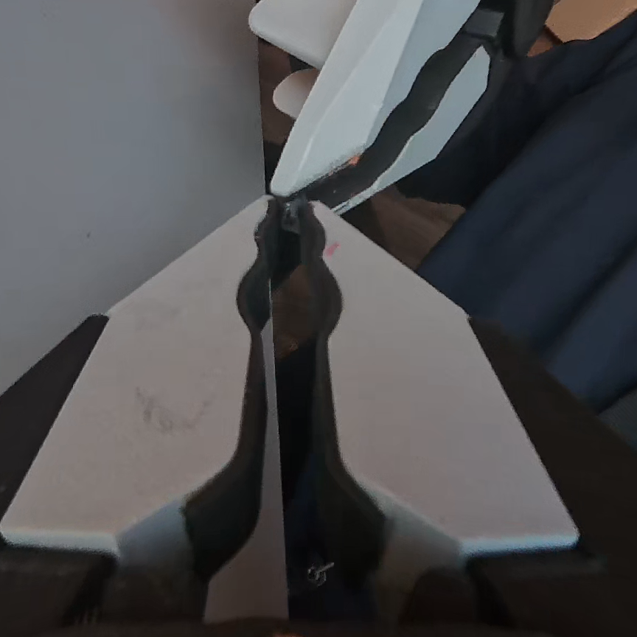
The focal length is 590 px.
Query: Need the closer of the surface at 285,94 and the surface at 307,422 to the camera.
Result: the surface at 285,94
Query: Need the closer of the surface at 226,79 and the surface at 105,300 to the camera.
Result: the surface at 105,300
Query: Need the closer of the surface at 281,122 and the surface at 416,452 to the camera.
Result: the surface at 416,452
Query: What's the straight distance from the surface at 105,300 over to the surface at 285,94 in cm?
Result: 9.1 cm
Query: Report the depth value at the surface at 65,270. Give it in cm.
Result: 17.6 cm
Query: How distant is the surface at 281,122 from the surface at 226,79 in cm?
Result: 13.9 cm
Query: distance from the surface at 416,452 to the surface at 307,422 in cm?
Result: 24.3 cm
